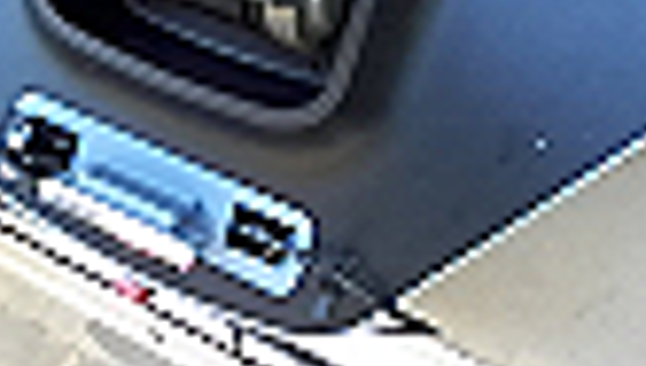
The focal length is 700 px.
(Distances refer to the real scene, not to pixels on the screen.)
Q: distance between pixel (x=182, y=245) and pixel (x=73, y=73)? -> 5.6 inches
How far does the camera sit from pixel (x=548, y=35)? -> 14.6 inches
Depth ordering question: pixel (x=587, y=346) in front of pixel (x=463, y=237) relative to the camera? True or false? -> false
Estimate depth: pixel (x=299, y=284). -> 18.2 inches
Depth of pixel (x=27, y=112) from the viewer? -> 20.5 inches
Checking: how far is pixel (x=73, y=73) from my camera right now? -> 19.5 inches
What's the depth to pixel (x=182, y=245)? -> 19.0 inches
